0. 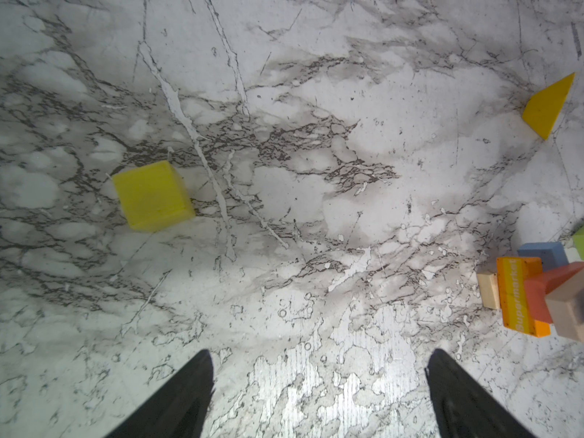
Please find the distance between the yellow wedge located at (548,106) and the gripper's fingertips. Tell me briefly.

31.8 centimetres, roughly.

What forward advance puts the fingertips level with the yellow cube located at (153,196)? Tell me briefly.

Looks like 7.3 centimetres.

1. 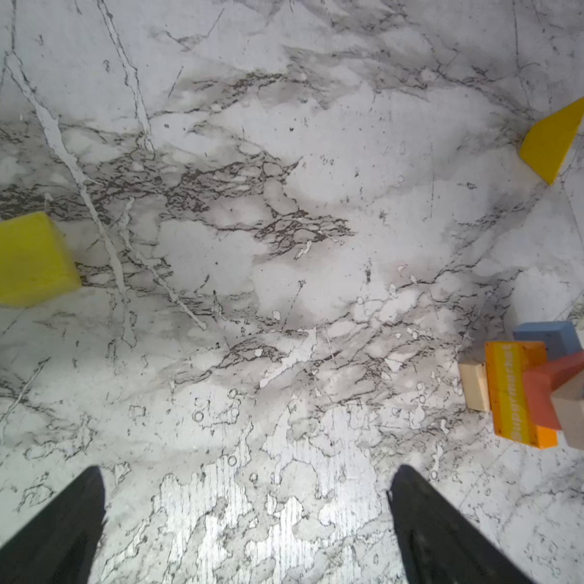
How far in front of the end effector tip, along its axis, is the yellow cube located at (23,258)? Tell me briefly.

Around 7.2 centimetres to go.

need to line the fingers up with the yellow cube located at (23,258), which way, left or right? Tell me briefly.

left

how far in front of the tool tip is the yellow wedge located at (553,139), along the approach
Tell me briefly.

Looks like 20.3 centimetres.

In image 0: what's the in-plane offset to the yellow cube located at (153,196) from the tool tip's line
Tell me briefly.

About 9.3 centimetres to the left and 3.9 centimetres up.

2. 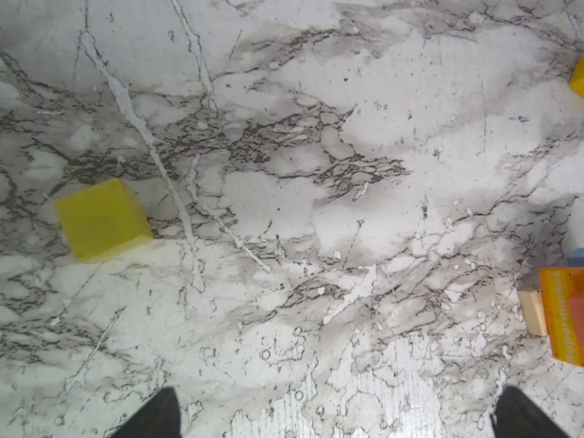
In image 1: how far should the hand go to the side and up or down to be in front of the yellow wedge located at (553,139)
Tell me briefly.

Jog 23.2 centimetres to the right and 7.9 centimetres up.

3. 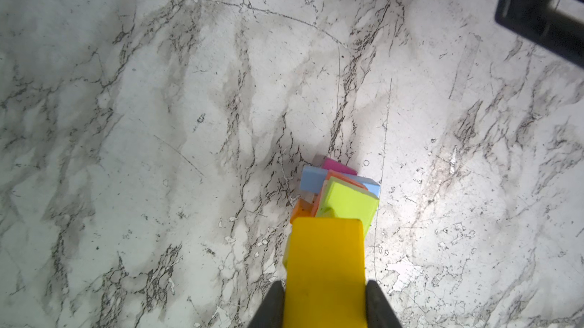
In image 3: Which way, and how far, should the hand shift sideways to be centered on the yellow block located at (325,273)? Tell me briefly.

Maybe 0.2 centimetres to the right.

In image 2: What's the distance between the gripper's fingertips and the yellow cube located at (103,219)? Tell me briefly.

It's 14.4 centimetres.

